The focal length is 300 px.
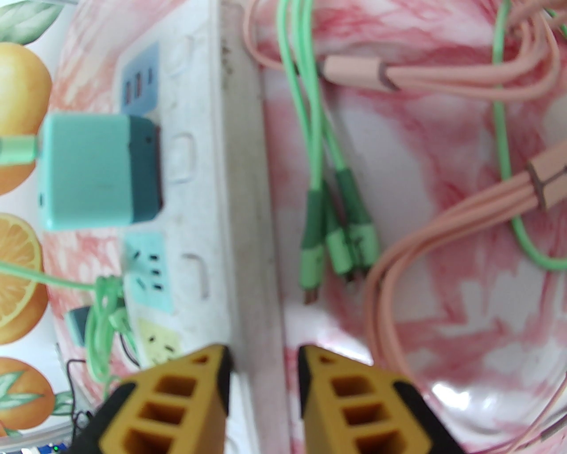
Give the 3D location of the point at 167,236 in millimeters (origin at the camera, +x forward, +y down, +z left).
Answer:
(107, 8, 37)

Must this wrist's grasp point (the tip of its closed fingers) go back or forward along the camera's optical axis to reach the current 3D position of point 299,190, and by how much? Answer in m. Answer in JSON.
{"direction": "forward", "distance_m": 0.018}

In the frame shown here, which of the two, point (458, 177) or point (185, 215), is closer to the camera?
point (458, 177)

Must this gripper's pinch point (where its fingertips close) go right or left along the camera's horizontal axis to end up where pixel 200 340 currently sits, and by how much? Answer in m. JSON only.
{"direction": "left", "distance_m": 0.027}

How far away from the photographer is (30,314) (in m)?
0.423

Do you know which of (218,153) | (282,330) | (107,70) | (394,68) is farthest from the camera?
(107,70)

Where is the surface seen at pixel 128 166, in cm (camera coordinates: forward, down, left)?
(9.6, -1.7, 4.8)

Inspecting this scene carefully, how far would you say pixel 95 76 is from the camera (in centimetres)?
21.9

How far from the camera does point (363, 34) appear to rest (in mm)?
87

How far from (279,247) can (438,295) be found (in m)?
0.063

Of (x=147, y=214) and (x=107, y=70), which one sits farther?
(x=107, y=70)

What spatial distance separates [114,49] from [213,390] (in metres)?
0.257

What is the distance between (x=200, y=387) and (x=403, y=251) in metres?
0.068

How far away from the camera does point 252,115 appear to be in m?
0.103

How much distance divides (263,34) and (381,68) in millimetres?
65

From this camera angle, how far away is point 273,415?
10.3 centimetres

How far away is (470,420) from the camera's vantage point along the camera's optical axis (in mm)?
68

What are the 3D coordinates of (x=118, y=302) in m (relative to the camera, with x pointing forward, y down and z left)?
(0.141, 0.047, 0.080)

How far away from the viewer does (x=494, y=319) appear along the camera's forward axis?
0.223 ft

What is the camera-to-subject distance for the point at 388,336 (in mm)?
89

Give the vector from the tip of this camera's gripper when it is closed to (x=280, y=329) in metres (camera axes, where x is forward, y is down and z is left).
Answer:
(0.020, -0.004, -0.003)

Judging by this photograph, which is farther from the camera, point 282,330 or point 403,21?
point 282,330

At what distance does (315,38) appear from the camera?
0.322 feet

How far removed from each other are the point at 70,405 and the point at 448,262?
85.7cm

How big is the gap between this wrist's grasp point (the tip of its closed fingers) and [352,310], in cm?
3.4

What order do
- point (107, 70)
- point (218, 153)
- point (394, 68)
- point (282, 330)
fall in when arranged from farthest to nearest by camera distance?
point (107, 70) → point (282, 330) → point (218, 153) → point (394, 68)

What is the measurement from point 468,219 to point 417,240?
17 millimetres
